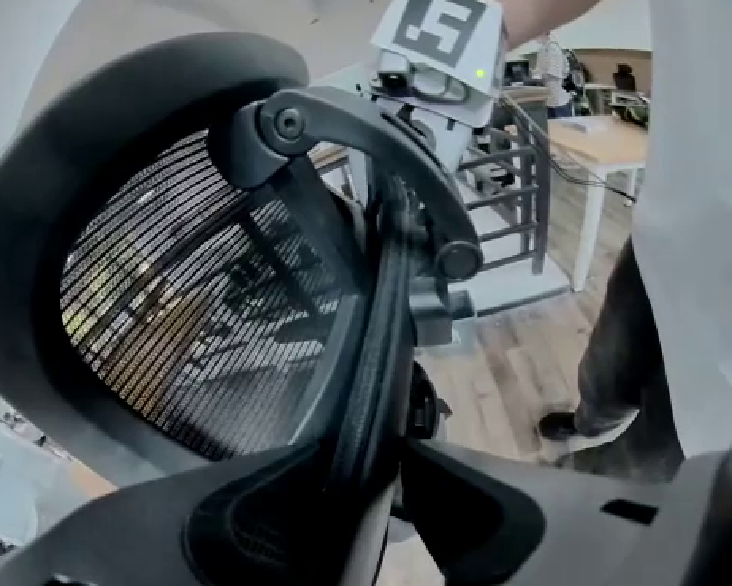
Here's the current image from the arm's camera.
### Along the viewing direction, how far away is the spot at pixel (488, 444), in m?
0.773 m

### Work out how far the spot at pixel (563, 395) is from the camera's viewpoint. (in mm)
788 mm

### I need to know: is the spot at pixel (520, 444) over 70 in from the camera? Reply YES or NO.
NO

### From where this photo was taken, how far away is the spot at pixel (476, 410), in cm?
89.3 cm

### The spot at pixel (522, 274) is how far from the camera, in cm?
123.9 cm

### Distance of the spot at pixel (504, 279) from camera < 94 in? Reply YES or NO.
YES

